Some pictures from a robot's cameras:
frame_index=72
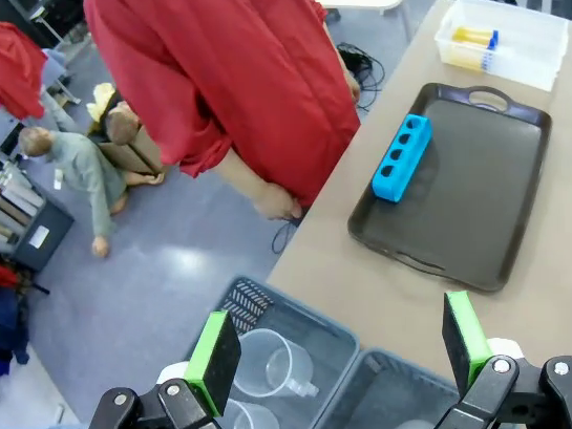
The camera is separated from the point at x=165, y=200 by 2.25 metres.
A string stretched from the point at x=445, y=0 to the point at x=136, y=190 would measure 2.14 metres.
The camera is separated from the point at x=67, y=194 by 2.77 metres.
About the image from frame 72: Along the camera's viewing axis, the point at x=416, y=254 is 0.61 metres out.
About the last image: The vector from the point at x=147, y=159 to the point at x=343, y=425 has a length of 2.09 metres.
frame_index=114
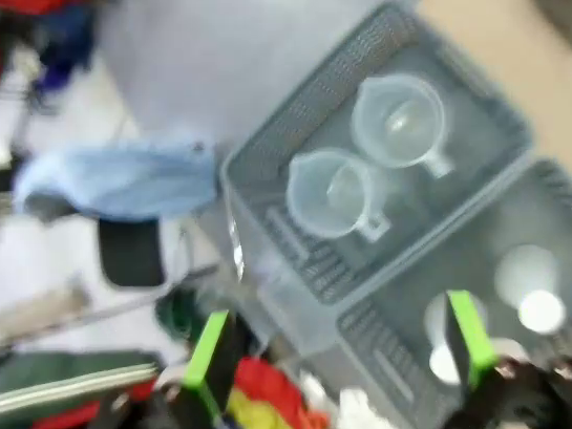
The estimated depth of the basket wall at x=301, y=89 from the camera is 0.42 metres.
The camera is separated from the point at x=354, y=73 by 0.45 metres.
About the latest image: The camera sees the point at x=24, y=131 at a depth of 2.83 metres.
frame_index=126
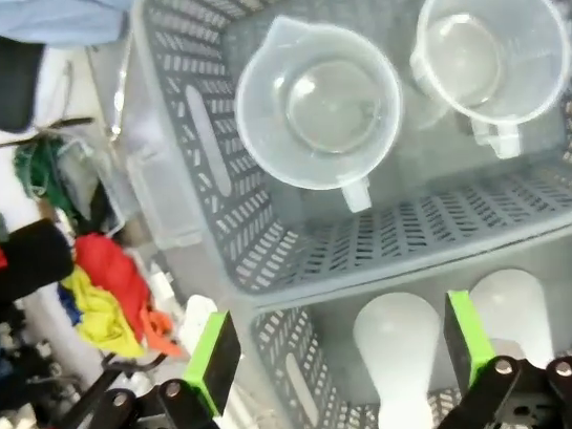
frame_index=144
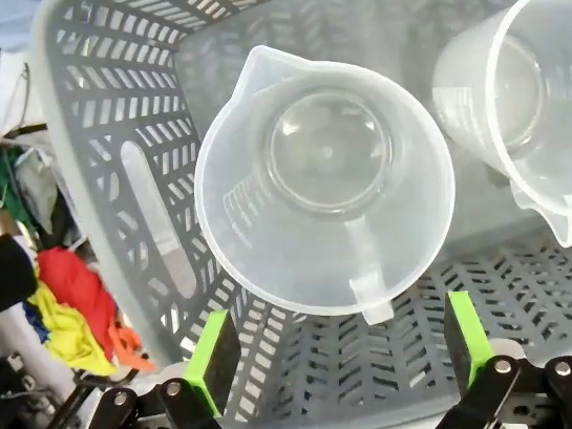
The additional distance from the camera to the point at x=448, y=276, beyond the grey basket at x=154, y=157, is 0.04 metres.
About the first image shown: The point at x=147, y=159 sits 2.25 metres from the camera.
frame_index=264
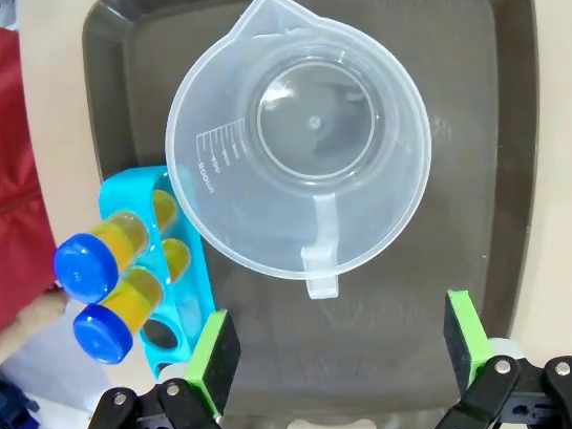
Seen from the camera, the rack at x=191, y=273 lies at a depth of 0.26 metres.
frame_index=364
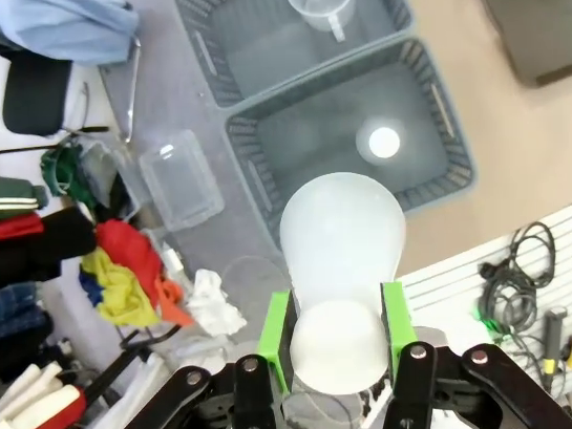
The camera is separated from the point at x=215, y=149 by 1.60 metres.
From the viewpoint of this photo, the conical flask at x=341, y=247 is 0.17 metres away.
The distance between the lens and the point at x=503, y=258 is 0.72 metres.
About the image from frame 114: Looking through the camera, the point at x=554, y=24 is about 0.37 metres away.
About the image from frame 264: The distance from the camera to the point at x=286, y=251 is 0.16 metres.
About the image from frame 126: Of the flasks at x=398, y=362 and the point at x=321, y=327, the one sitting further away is the point at x=321, y=327.
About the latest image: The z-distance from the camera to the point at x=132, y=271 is 1.54 metres.
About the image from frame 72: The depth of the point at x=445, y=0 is 0.90 metres.
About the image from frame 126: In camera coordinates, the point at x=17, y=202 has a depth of 1.55 metres.
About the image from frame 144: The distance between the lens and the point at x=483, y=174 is 0.23 metres.
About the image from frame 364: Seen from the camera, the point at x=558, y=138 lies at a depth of 0.53 metres.
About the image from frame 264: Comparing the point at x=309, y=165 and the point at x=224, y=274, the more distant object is the point at x=224, y=274.
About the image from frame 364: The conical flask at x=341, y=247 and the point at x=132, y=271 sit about 1.55 metres from each other.
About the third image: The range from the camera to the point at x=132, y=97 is 1.32 metres.
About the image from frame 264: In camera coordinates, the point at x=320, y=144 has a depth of 0.24 metres.
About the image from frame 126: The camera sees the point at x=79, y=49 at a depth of 1.33 metres.
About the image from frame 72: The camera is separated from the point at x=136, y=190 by 2.41 metres.
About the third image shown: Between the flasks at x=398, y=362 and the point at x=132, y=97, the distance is 1.36 metres.
